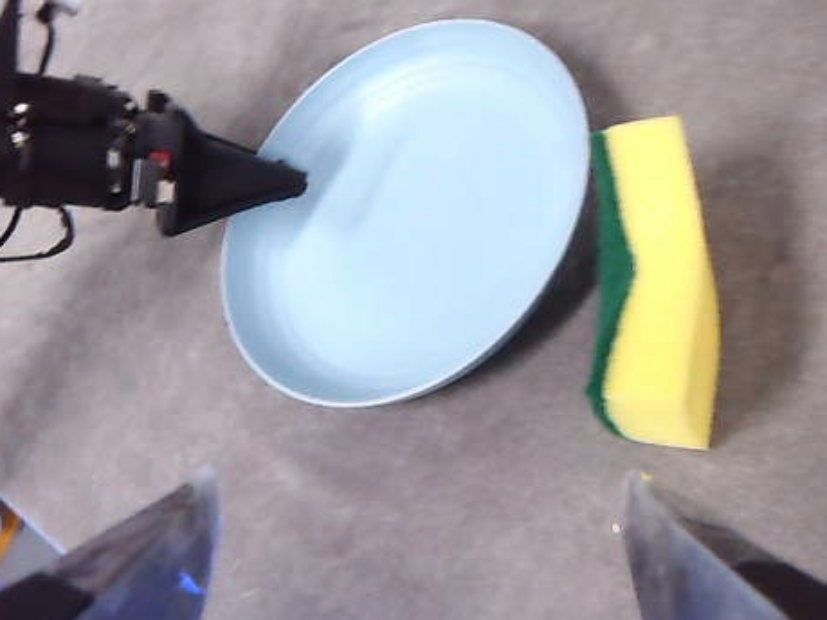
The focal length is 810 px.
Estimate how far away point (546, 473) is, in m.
0.322
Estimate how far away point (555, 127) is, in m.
0.361
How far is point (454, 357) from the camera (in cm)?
35.1
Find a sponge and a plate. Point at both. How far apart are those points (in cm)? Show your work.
Sponge: at (651, 388), depth: about 24.6 cm
Plate: at (370, 287), depth: about 40.0 cm
Difference across the image: about 10.3 cm
Depth difference = 40.0 - 24.6 = 15.4 cm
Total distance = sqrt(difference across the image^2 + depth difference^2) = sqrt(10.3^2 + 15.4^2) = 18.5 cm
